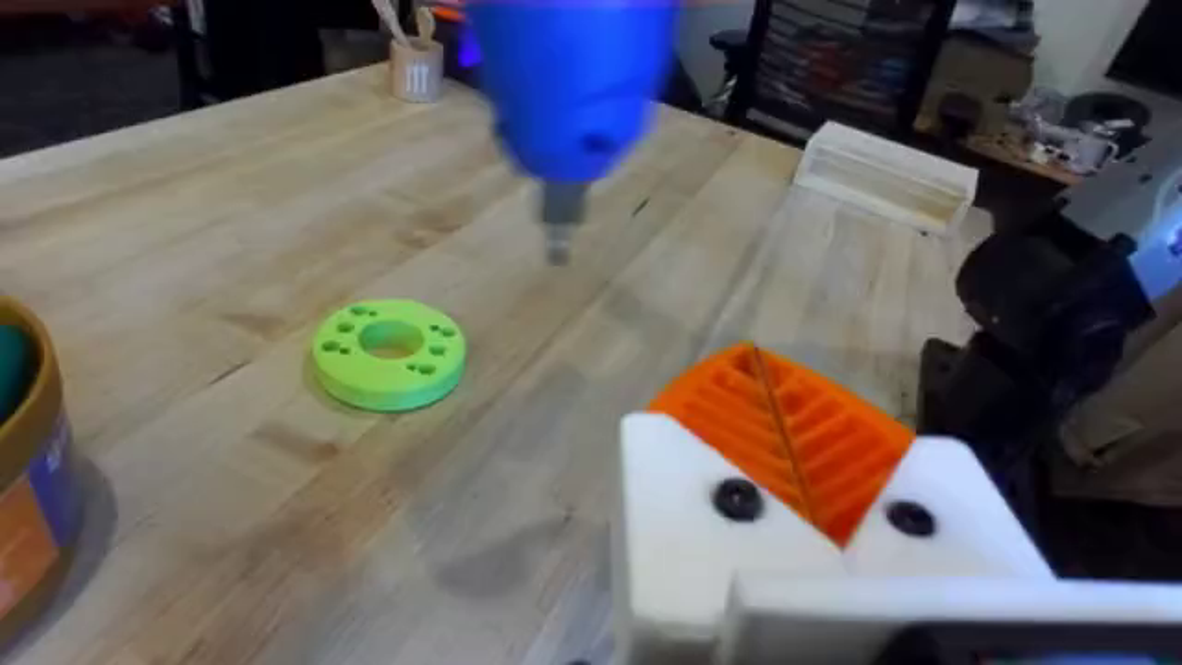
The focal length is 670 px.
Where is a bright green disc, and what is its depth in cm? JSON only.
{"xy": [388, 344], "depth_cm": 43.1}
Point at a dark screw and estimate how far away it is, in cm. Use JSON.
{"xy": [735, 492], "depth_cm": 11.5}
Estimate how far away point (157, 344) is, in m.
0.402
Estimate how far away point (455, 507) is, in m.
0.348
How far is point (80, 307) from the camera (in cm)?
41.5
